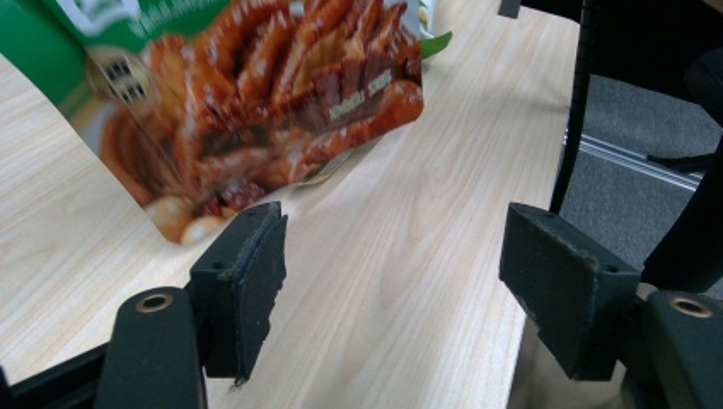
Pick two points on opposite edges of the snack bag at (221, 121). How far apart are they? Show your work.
Actual size ≈ 17.3 cm
Edge pixels: (70, 121), (408, 121)
Size in the image = 408 − 70 = 338 px
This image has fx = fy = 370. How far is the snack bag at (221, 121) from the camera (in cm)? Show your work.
Depth = focal length × actual size ÷ size in the image = 370 × 17.3 ÷ 338 = 18.9 cm
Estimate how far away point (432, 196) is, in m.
0.23
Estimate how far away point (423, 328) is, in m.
0.18
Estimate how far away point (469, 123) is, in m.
0.28
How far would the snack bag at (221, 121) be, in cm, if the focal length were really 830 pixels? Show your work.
Depth = focal length × actual size ÷ size in the image = 830 × 17.3 ÷ 338 = 42.5 cm
